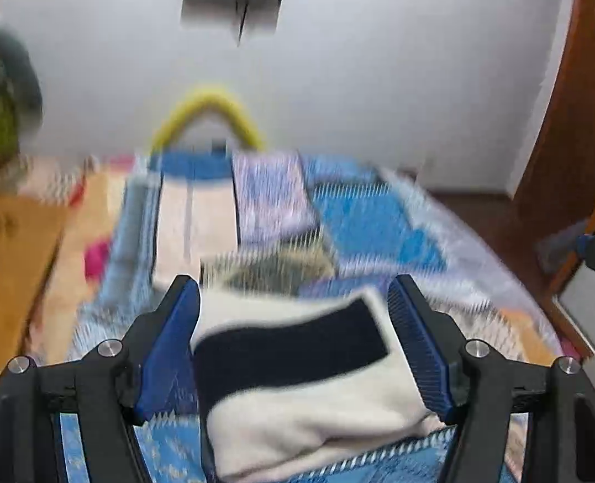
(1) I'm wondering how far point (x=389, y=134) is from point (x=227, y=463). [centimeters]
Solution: 176.3 centimeters
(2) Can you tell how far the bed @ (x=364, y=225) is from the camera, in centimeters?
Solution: 74.0 centimeters
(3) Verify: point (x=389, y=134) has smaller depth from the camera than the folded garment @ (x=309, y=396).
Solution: No
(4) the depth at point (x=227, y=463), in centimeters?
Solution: 23.3 centimeters
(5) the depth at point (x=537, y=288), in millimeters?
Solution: 1474 millimeters
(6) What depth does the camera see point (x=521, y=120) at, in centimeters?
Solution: 187.5 centimeters
